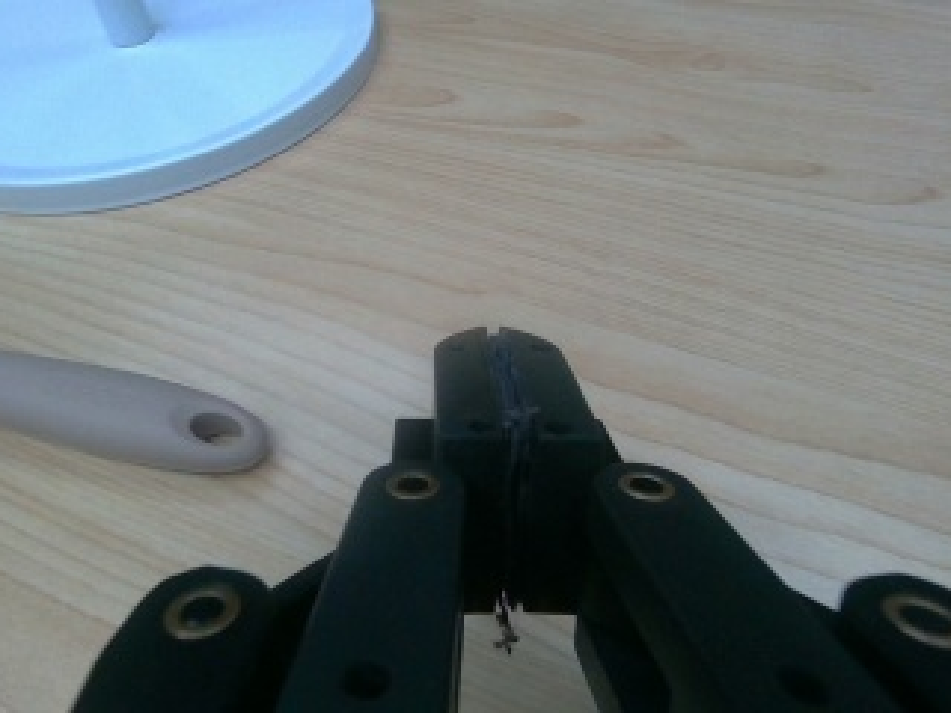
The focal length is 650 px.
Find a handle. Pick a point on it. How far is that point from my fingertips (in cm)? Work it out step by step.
Where the fingertips would meet: at (478, 393), depth: about 11.2 cm
Handle: at (129, 417), depth: about 14.9 cm
Ahead = object depth - fingertip depth = 14.9 - 11.2 = 3.7 cm
Right of the fingertips: about -7.8 cm
Down from the fingertips: about 0.8 cm
Straight-line distance = sqrt(ahead^2 + right^2 + down^2) = sqrt(3.7^2 + (-7.8)^2 + 0.8^2) = 8.7 cm
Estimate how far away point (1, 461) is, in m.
0.163
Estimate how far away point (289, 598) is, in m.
0.064
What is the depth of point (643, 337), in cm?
17.8
